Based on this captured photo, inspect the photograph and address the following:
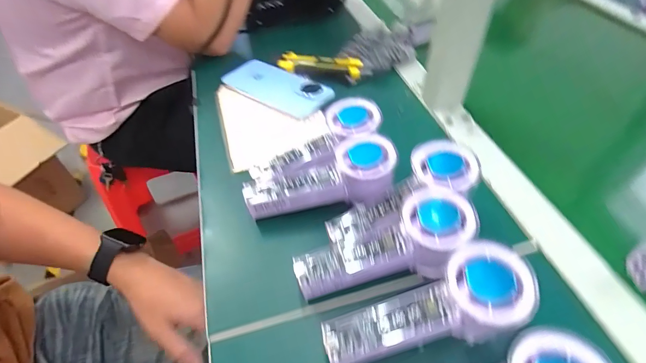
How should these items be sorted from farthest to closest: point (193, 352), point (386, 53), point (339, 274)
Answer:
point (386, 53)
point (193, 352)
point (339, 274)

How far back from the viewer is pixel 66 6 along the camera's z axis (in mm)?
515

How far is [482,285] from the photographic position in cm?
24.2

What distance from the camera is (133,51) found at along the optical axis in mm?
618

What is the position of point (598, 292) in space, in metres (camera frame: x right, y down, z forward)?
(0.242, 0.097, 0.311)

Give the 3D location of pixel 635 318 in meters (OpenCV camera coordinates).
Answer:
(0.258, 0.114, 0.294)

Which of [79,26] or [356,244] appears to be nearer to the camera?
[356,244]

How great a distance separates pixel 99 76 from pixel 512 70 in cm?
72.8

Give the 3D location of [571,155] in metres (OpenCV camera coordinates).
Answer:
(0.455, -0.047, 0.649)

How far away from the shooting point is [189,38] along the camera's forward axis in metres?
0.54

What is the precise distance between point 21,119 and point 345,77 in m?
1.14

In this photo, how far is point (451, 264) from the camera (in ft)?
0.84

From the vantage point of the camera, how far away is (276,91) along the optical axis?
0.50m

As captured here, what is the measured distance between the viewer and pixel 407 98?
0.46m

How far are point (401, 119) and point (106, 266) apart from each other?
1.277 ft

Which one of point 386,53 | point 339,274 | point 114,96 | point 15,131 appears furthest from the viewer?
point 15,131

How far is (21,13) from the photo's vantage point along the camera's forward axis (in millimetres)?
561

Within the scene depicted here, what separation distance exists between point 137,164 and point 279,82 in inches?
18.57

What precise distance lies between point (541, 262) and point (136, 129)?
75.6 cm

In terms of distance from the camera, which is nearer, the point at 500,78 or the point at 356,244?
the point at 356,244

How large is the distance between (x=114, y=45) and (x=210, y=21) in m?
0.20

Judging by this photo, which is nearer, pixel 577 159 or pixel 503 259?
pixel 503 259

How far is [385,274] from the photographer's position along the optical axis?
0.981ft
